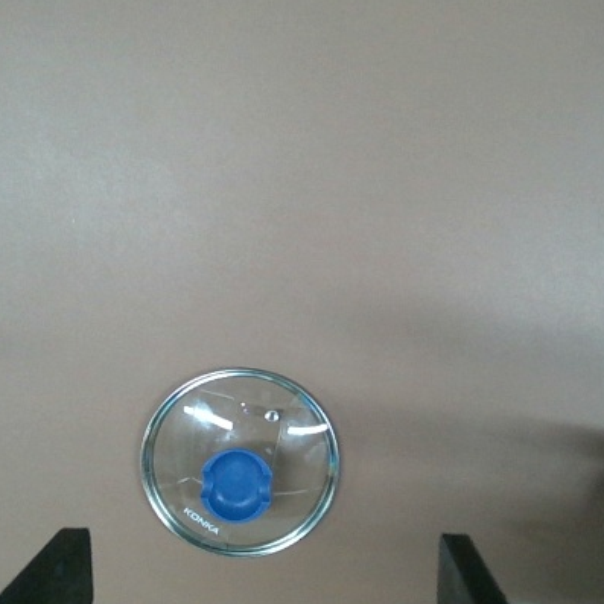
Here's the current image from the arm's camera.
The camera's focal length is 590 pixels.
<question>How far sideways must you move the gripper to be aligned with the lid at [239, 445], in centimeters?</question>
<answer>4.6cm left</answer>
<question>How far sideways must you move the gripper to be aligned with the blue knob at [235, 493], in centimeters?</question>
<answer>4.4cm left</answer>
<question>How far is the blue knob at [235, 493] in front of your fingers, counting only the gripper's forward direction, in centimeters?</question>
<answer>30.0cm</answer>
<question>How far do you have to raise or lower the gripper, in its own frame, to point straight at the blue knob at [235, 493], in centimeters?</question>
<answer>8.4cm down</answer>
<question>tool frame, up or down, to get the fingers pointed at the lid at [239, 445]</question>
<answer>down</answer>
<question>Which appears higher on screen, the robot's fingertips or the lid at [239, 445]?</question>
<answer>the lid at [239, 445]</answer>
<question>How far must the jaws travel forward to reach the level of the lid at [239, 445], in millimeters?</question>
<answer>348mm</answer>
